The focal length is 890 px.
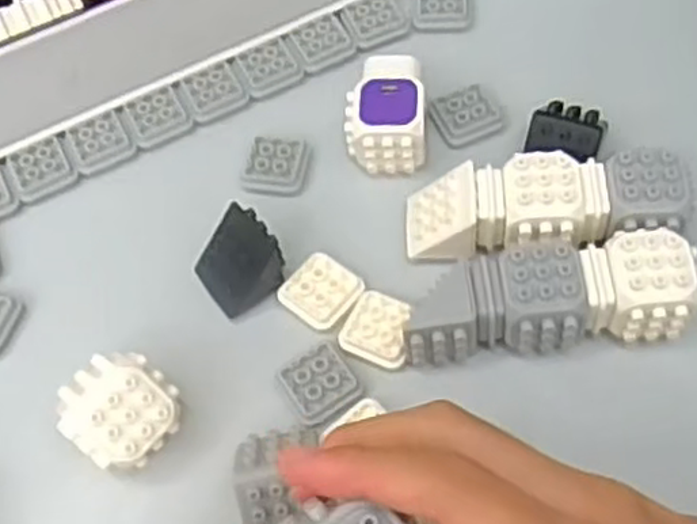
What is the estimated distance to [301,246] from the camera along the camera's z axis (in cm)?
38.2

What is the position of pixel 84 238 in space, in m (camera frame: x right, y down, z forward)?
(-0.114, -0.010, 0.395)

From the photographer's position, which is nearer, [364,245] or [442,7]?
[364,245]

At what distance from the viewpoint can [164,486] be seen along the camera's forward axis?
0.33m

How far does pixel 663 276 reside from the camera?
316 millimetres

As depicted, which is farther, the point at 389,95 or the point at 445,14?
the point at 445,14

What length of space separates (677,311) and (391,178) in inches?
5.37

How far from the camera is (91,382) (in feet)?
1.05

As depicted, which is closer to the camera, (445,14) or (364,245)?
(364,245)

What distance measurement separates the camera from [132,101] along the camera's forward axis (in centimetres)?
41.8

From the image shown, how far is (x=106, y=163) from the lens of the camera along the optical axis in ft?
1.34

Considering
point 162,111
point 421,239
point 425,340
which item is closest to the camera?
point 425,340

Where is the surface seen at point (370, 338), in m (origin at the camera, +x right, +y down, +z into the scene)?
(0.009, 0.030, 0.347)

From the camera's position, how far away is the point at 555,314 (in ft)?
1.05

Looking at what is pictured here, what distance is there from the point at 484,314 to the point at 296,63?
0.540 ft

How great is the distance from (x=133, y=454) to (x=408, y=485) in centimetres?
13.7

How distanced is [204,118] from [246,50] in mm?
40

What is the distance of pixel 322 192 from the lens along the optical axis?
0.40 m

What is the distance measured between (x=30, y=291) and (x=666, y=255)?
0.26 m

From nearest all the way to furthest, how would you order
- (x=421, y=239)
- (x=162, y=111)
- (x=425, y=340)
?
1. (x=425, y=340)
2. (x=421, y=239)
3. (x=162, y=111)

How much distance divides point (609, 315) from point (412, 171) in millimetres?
112

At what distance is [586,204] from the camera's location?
339mm

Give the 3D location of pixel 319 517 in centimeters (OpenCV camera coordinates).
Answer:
(-0.7, 6.5, 22.5)
